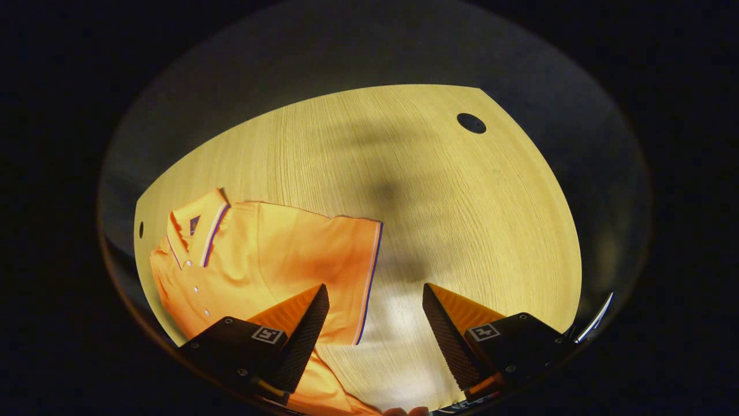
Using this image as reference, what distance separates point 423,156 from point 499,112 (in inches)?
9.79

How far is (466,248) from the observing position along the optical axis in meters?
0.184

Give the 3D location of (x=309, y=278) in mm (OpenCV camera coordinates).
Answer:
(-66, 79, 181)

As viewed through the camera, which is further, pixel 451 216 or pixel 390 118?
pixel 390 118

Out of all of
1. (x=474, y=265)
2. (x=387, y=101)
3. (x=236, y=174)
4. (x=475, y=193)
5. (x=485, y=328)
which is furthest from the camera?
(x=387, y=101)

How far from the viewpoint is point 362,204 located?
8.07 inches

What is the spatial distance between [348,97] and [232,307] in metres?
0.412

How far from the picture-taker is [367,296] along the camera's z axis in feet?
0.568

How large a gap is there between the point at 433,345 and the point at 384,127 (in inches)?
12.76

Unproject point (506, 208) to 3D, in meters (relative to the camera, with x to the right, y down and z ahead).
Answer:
(0.176, -0.008, 0.195)

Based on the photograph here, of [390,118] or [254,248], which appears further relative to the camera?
[390,118]

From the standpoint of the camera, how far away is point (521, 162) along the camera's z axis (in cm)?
21.6

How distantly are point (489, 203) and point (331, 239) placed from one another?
195 mm

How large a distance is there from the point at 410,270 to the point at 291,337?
13.9cm

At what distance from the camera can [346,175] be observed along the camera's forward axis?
218mm

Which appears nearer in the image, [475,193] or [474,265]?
[474,265]

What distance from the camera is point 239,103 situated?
210 millimetres

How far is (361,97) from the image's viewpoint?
10.52 inches

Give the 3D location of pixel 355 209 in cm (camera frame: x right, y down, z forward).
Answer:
(-1.6, -0.5, 20.4)

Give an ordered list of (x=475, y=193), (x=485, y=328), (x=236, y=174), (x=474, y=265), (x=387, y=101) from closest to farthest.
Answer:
(x=485, y=328) → (x=474, y=265) → (x=475, y=193) → (x=236, y=174) → (x=387, y=101)

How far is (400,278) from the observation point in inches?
7.01

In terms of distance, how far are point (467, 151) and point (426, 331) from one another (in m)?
0.264

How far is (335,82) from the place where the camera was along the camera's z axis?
246 mm
